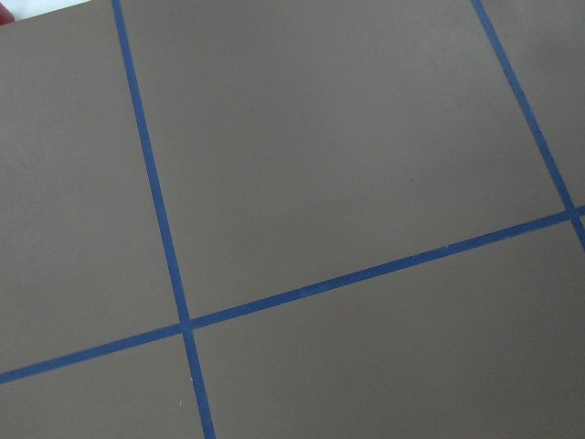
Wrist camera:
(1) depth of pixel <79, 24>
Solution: 49.8 cm.
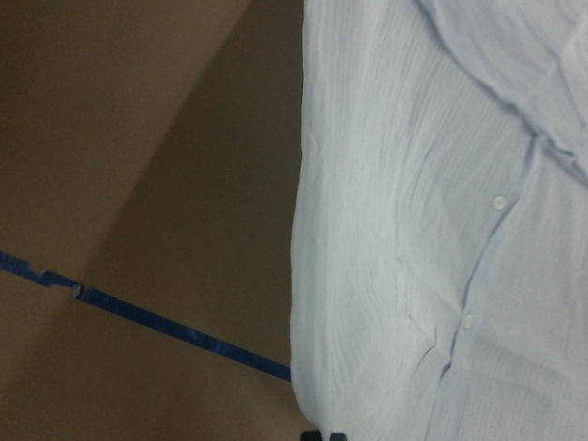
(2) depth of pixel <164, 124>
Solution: 29.8 cm.
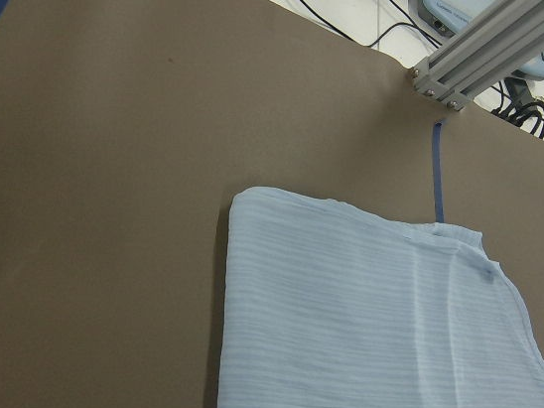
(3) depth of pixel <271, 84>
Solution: 40.1 cm.
